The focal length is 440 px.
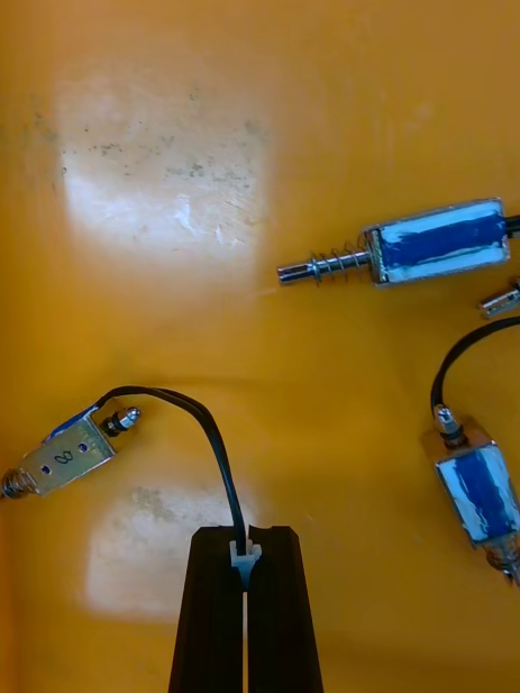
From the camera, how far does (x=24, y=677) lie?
0.538ft

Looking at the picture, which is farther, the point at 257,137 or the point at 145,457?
the point at 145,457

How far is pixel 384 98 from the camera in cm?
10.7

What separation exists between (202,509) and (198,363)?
47 mm

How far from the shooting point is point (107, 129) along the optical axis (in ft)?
0.378

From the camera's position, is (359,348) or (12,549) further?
(12,549)

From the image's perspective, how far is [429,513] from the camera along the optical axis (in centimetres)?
13.1

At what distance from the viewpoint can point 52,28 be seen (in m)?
0.111

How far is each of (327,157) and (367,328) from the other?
4.6cm

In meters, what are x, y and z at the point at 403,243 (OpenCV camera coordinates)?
(0.033, -0.024, 0.103)

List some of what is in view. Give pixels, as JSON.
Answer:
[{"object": "black cable", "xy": [219, 456]}]

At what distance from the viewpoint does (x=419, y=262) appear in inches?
4.05

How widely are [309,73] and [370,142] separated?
0.074ft

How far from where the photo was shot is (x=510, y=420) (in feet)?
0.401

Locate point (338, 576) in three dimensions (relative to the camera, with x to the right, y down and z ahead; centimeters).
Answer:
(2.4, 7.2, 13.9)

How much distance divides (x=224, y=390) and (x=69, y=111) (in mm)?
88

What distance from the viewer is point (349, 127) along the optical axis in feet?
0.358

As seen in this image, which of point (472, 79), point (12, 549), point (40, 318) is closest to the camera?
point (472, 79)
